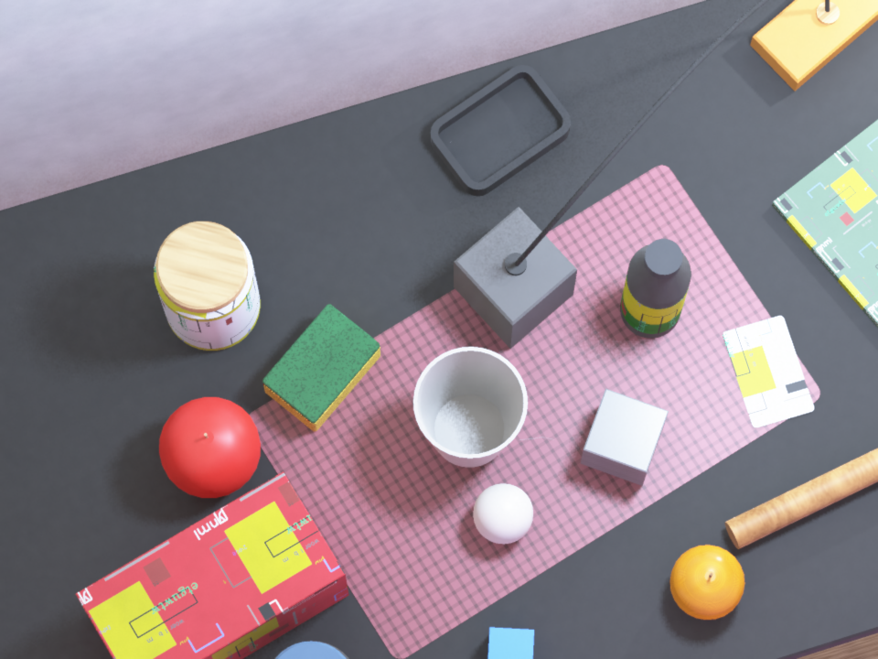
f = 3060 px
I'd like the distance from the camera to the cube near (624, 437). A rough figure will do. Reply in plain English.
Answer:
The camera is separated from the cube near (624, 437) by 2.5 m.
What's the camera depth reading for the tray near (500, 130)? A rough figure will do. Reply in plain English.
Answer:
The distance between the lens and the tray near (500, 130) is 2.6 m.
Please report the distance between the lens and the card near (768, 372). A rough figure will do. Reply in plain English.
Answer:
The card near (768, 372) appears at a camera distance of 2.6 m.
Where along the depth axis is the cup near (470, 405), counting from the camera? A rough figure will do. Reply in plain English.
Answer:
Measured from the camera, the cup near (470, 405) is 2.6 m away.
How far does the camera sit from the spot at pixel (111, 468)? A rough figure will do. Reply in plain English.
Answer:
From where the picture was taken, the spot at pixel (111, 468) is about 2.5 m away.
